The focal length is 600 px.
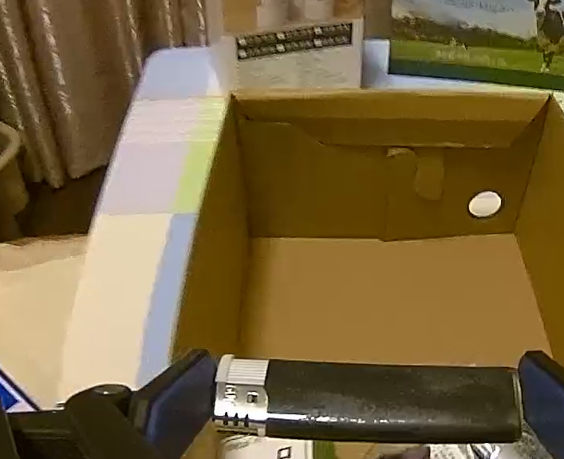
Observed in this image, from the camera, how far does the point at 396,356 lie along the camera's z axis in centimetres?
37.6

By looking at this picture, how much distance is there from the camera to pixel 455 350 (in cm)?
37.5

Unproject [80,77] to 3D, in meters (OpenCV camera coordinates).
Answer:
(-0.568, -0.411, 1.549)

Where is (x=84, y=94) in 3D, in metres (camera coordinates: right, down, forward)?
(-0.565, -0.371, 1.586)

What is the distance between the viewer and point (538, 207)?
388mm

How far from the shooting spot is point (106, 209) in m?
0.492

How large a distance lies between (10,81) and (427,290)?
142.9cm

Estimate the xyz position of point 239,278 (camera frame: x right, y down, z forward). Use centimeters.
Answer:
(-2.9, 3.3, 40.4)

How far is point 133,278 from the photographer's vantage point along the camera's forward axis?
0.436 metres

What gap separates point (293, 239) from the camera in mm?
454

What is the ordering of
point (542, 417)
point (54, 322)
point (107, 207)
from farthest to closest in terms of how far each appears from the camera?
point (54, 322)
point (107, 207)
point (542, 417)

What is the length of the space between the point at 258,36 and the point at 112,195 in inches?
7.45

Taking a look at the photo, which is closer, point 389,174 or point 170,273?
point 389,174

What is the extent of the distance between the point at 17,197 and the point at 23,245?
2.400ft

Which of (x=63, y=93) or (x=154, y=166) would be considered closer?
(x=154, y=166)

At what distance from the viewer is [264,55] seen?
527 millimetres

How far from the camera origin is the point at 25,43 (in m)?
1.429

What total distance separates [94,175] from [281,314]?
1.471 m

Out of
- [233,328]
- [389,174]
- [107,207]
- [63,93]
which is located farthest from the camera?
[63,93]

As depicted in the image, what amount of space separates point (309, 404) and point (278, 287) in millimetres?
277

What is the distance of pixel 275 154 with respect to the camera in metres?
0.399

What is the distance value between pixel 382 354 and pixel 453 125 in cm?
15.6

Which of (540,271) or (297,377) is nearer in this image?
(297,377)
